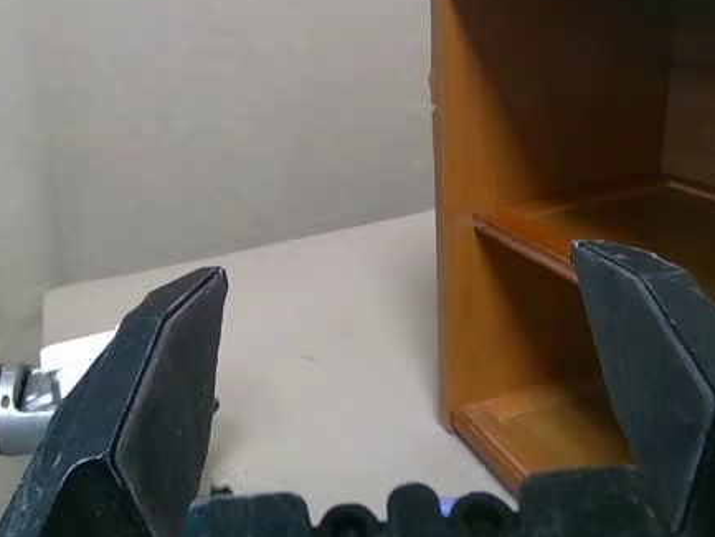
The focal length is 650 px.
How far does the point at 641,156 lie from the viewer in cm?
47.7

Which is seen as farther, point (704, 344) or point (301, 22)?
point (301, 22)

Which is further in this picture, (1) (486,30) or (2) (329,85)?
(2) (329,85)

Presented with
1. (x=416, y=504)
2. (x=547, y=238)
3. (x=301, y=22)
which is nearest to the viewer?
(x=416, y=504)

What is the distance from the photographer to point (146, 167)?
754 millimetres

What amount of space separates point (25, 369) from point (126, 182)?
1.426 ft

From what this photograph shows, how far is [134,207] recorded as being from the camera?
76.8 cm

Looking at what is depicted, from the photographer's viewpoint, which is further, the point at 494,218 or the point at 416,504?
the point at 494,218

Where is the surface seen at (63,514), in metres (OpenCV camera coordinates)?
(-0.030, 0.025, 0.064)

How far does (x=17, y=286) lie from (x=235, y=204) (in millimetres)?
282

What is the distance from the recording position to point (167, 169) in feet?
2.51

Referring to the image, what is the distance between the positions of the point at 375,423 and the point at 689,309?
1.403ft

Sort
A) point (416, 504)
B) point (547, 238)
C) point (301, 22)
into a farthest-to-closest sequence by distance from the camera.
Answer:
point (301, 22)
point (547, 238)
point (416, 504)

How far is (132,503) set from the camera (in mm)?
71

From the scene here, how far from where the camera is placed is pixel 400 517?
64mm

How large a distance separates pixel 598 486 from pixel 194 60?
74.4 centimetres

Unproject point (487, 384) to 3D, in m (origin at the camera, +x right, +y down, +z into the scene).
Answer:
(0.094, 0.084, 0.477)

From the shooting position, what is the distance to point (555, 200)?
0.44 m

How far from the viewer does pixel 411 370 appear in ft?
1.87

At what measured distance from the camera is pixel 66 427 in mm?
69

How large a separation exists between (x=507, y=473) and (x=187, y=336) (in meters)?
0.37

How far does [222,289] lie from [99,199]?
2.325 feet

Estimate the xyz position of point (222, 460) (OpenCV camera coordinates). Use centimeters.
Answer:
(-9.4, 13.3, 44.7)
